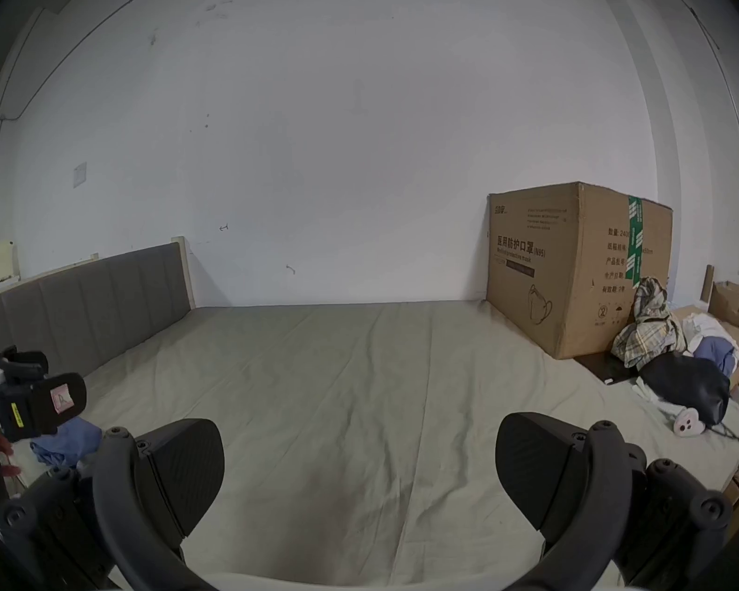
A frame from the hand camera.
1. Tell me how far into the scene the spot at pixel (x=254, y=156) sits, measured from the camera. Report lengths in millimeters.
1041
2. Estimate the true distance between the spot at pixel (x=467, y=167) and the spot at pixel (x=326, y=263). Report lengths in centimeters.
77.0
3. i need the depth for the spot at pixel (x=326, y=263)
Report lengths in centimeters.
118.0
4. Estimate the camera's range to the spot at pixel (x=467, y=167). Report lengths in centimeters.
104.5
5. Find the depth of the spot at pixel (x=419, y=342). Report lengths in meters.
0.802
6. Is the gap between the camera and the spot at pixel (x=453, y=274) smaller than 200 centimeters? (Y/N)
Y.
